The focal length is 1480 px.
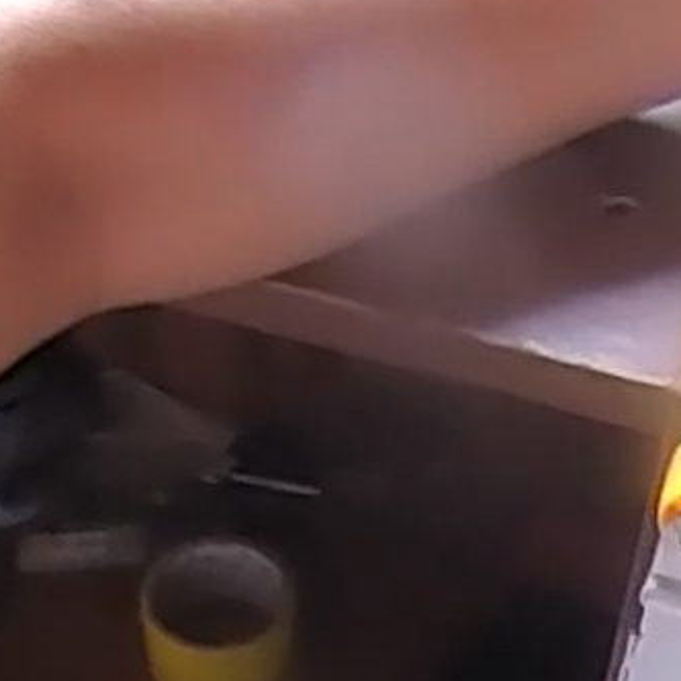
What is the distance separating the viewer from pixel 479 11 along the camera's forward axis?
46.1 cm

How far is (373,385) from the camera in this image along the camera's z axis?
92.9 cm

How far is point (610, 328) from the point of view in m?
0.44

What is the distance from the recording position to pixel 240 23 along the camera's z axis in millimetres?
421

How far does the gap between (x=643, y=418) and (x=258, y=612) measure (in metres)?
0.47

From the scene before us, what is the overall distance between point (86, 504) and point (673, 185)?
0.57 meters

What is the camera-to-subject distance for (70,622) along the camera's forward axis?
0.88 m

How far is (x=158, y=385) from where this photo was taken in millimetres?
1002

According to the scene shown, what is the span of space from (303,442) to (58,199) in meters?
0.56

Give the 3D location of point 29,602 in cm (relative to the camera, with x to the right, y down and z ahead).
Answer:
(-18.9, 15.9, 88.3)

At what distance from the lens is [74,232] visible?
1.336 feet

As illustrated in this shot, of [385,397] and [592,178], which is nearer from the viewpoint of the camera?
[592,178]

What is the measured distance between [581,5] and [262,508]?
20.84 inches

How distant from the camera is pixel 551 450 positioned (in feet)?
2.83

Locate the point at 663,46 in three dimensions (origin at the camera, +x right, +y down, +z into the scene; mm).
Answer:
(103, -93, 488)

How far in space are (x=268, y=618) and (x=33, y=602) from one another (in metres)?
0.15

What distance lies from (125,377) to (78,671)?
22.9cm

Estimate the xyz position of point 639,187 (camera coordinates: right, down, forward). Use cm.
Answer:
(9.7, -4.9, 49.5)

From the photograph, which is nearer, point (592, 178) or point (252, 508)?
point (592, 178)

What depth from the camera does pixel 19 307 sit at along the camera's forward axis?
415 millimetres
